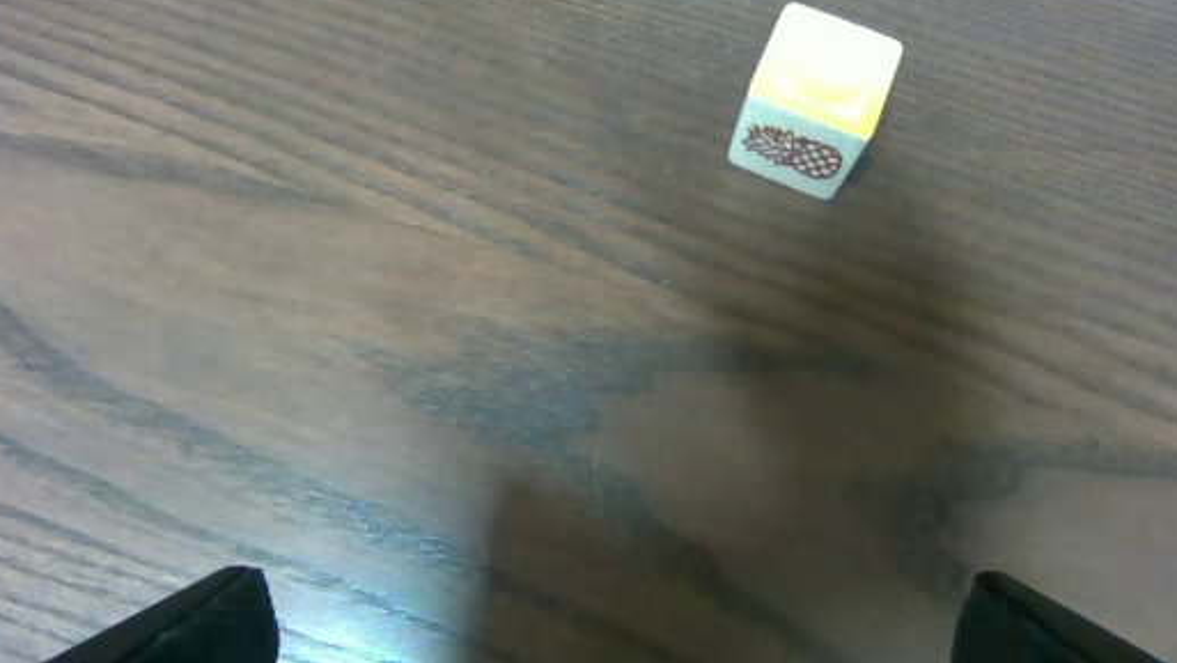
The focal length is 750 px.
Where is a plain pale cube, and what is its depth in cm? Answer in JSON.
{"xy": [829, 60], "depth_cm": 17.1}
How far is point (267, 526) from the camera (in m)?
0.17
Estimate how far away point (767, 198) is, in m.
0.20
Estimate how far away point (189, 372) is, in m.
0.18
